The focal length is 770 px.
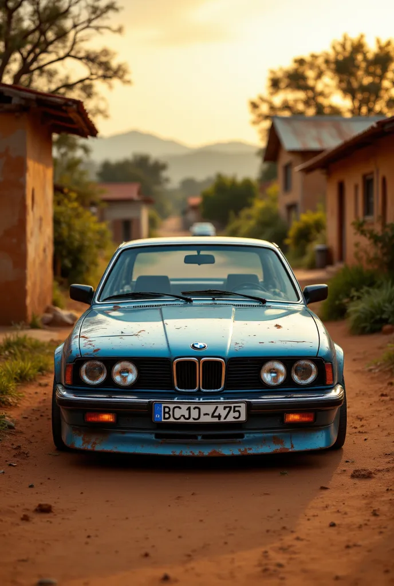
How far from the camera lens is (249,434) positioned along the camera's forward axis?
4398mm

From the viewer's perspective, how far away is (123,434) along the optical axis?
4.42 meters

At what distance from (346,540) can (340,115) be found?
56201 mm

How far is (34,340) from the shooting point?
9.36 m

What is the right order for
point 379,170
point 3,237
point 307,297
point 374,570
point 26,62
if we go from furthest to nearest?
point 26,62 → point 379,170 → point 3,237 → point 307,297 → point 374,570

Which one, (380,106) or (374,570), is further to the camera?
(380,106)

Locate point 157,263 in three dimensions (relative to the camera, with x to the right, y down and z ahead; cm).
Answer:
(-45, -34, 877)

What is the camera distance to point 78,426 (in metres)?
4.49

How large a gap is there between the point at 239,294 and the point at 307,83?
54.7m

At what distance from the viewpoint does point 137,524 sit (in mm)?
3670

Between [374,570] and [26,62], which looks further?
[26,62]

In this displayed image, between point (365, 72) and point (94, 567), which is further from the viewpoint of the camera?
point (365, 72)

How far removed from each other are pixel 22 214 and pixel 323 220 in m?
18.7

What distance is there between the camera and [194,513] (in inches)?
150

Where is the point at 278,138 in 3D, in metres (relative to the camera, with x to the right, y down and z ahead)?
(3.86, -7.30, 36.44)

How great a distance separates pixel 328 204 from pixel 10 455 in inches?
742

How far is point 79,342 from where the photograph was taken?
4645 mm

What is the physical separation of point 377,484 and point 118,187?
55.6 metres

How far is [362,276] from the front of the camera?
13477 mm

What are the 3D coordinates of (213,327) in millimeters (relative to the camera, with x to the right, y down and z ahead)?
(104, 214, 4758)

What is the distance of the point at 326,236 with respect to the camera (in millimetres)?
24203

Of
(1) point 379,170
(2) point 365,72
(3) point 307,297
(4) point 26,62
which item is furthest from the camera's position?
(2) point 365,72

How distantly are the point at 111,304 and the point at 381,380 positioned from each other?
3636mm
